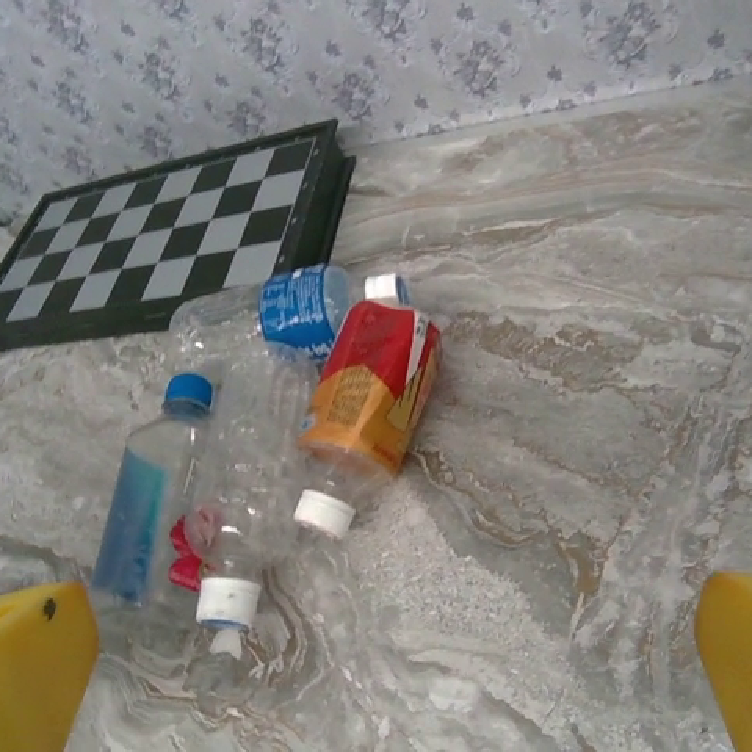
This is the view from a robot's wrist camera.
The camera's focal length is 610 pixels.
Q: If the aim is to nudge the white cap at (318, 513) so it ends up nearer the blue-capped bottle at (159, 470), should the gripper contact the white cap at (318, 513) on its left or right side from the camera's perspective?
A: Right.
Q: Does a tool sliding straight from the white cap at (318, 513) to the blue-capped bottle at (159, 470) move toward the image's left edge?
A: Yes.
